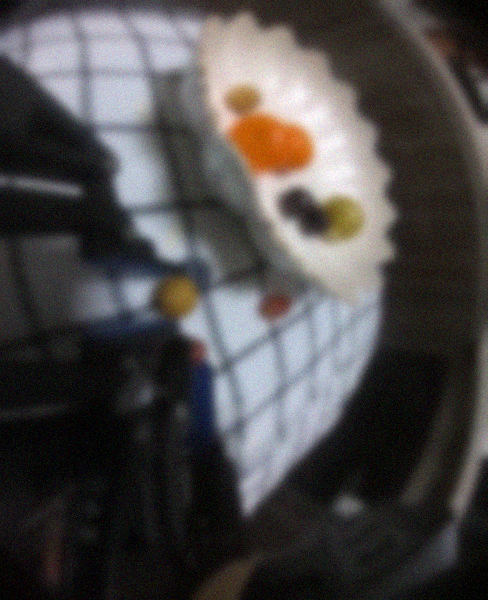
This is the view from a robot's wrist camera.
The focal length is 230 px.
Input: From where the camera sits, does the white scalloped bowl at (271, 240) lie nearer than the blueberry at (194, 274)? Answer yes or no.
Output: yes
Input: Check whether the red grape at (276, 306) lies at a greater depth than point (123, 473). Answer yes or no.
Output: yes
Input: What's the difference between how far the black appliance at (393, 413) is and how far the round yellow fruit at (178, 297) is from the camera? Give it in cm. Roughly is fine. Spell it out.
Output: thirty-two centimetres
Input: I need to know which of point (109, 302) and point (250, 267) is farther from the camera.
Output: point (250, 267)
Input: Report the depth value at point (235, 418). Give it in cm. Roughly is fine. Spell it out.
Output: seventeen centimetres
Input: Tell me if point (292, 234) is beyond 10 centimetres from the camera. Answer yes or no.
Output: yes
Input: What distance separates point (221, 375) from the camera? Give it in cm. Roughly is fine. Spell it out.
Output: sixteen centimetres
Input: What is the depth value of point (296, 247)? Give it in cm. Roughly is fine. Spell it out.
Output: nineteen centimetres
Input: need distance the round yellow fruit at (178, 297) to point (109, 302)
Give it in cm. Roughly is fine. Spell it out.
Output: four centimetres
